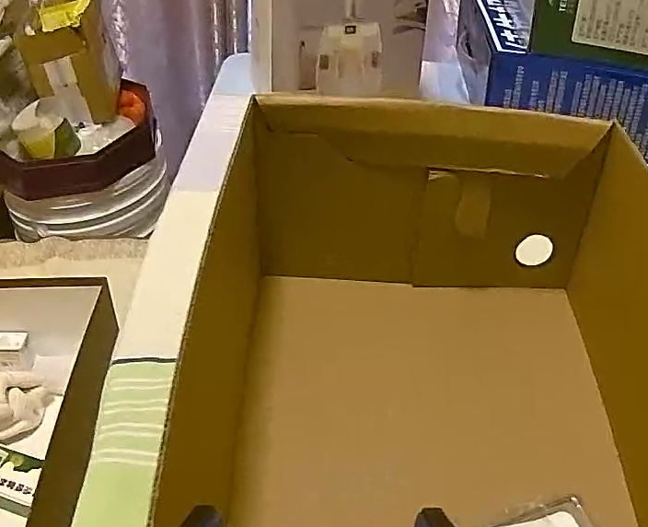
Query: Say the depth of the spot at (63, 228). [inches]
Result: 41.9
Query: Tell me: the spot at (419, 22) or the spot at (598, 227), which is nearer the camera?
Result: spot at (598, 227)
Query: If you measured from the camera, would the spot at (318, 140) or the spot at (350, 509) be closer?
Result: spot at (350, 509)
Query: depth check: the spot at (225, 41) vs the spot at (223, 383), which is farther
Result: spot at (225, 41)
